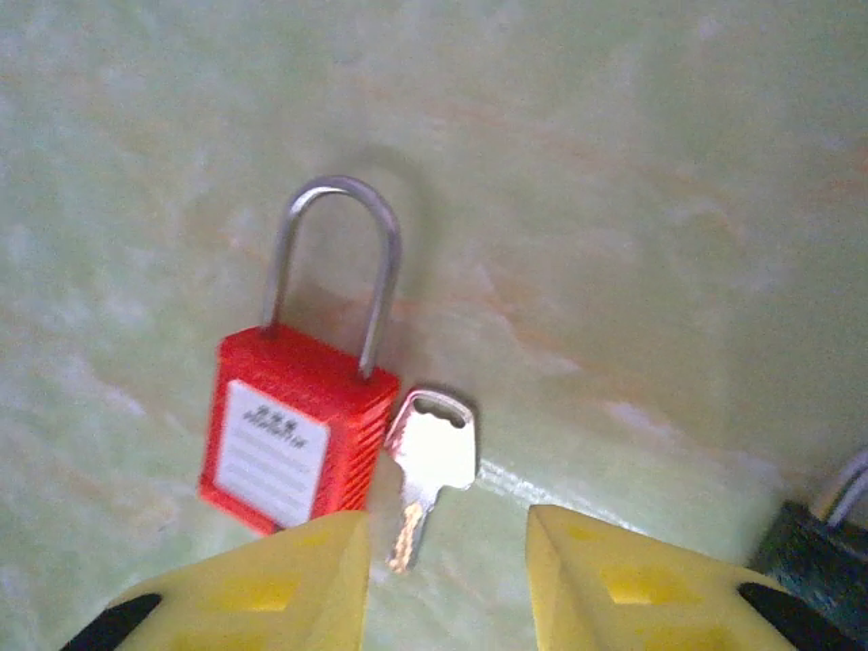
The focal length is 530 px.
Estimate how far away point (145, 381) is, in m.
0.16
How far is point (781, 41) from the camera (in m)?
0.09
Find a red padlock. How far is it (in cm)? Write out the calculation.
Pixel: (300, 410)
Endpoints: (223, 342), (373, 364)
Apparent size = sqrt((373 - 223)**2 + (364 - 342)**2) = 152 px
Real size ~ 3.4 cm
Depth = focal length * real size / apparent size = 530 * 3.4 / 152 = 11.9 cm
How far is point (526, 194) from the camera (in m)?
0.11
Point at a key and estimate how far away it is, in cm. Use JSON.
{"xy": [431, 433], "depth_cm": 12.6}
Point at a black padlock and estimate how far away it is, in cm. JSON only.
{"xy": [811, 549], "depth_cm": 9.0}
